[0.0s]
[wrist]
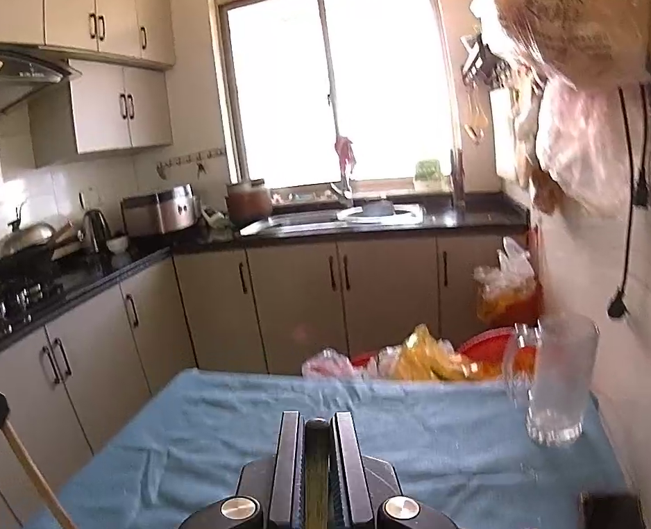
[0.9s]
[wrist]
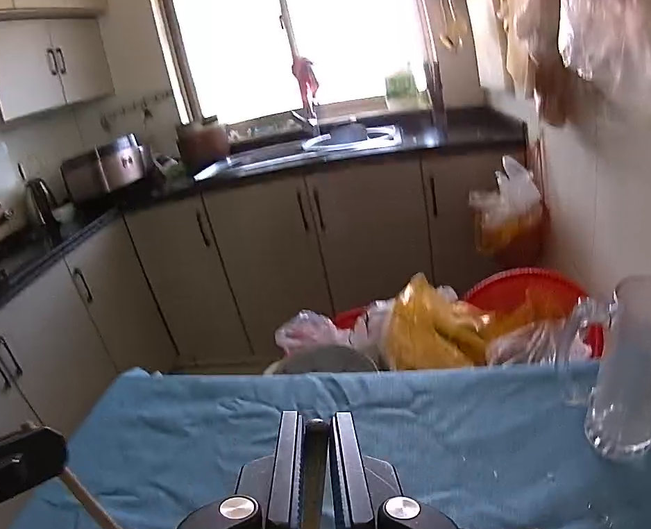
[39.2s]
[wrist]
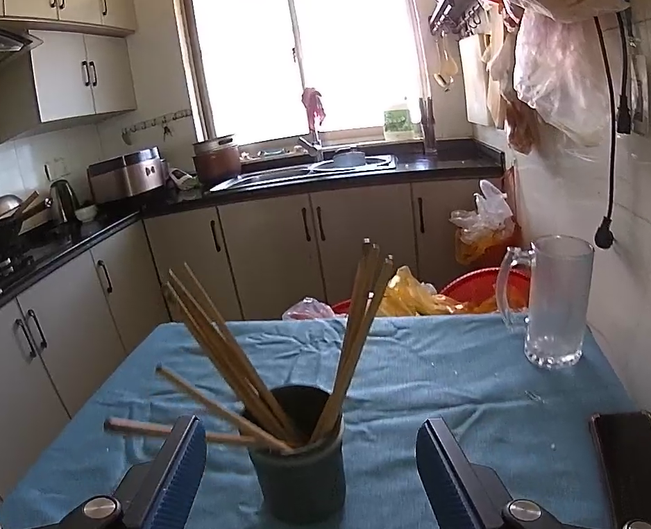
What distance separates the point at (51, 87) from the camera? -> roughly 1.39 m
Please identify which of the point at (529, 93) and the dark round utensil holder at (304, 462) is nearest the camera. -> the dark round utensil holder at (304, 462)
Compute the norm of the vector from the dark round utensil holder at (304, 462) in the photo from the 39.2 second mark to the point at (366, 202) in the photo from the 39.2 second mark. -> roughly 1.30 m
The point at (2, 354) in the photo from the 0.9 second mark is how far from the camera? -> roughly 0.87 m
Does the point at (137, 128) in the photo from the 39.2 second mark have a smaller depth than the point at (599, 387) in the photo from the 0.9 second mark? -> no
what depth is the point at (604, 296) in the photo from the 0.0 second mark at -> roughly 0.72 m
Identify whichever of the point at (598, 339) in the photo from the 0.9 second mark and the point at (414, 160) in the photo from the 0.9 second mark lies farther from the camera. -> the point at (414, 160) in the photo from the 0.9 second mark
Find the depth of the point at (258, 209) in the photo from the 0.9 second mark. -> roughly 1.41 m
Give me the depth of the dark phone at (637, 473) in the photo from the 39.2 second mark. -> roughly 0.28 m
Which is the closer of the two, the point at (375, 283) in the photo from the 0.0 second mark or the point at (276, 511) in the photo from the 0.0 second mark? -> the point at (276, 511) in the photo from the 0.0 second mark
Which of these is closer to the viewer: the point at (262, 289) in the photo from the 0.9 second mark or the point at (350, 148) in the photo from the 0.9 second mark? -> the point at (350, 148) in the photo from the 0.9 second mark
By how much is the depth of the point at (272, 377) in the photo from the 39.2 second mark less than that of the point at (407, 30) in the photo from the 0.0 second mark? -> 1.34 m
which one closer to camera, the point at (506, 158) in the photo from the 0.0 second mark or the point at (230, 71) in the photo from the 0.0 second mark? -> the point at (506, 158) in the photo from the 0.0 second mark
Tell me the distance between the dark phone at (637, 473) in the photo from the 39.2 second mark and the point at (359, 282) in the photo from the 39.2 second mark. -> roughly 0.32 m
